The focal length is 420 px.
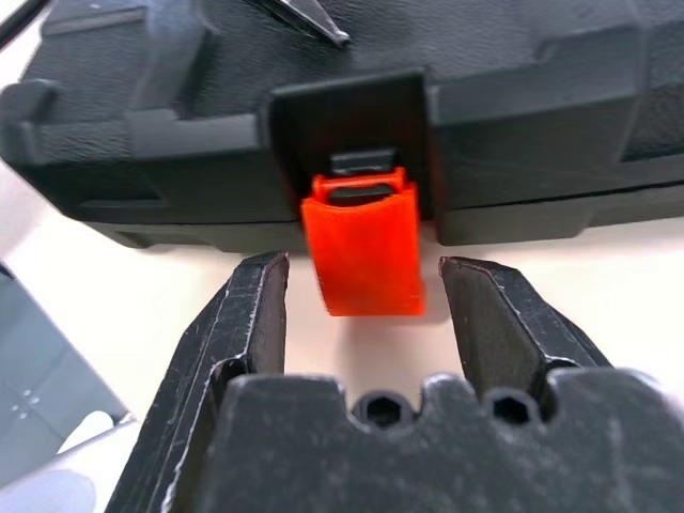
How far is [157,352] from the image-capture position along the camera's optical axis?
0.15 metres

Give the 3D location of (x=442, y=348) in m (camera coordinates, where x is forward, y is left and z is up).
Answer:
(0.120, -0.029, -0.027)

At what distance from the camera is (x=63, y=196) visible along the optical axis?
0.14 m

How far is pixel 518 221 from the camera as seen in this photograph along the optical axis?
115mm

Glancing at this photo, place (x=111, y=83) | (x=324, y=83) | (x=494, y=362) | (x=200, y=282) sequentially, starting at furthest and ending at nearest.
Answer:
(x=200, y=282)
(x=111, y=83)
(x=324, y=83)
(x=494, y=362)

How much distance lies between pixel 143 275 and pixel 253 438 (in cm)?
13.4

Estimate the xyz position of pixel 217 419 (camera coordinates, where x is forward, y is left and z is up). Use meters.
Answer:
(0.061, 0.017, -0.024)

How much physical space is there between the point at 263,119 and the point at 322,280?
4.5cm

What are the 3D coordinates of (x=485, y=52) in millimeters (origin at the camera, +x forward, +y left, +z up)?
(90, -31, 42)

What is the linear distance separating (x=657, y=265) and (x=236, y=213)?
11.5 cm

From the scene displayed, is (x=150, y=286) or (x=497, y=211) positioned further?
(x=150, y=286)

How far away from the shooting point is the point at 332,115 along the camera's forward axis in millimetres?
104

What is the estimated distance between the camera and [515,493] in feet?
0.15

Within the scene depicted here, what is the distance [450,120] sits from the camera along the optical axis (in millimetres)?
90

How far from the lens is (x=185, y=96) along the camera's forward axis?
0.11 metres

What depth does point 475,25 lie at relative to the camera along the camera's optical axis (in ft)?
0.31

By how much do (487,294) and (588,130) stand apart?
0.135 feet

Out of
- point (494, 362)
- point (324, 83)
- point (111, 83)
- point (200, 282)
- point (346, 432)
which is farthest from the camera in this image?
point (200, 282)

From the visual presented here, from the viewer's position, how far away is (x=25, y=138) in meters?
0.13

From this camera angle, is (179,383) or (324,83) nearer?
(179,383)

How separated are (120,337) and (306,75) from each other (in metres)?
0.12

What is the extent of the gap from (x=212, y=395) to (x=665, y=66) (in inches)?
4.07
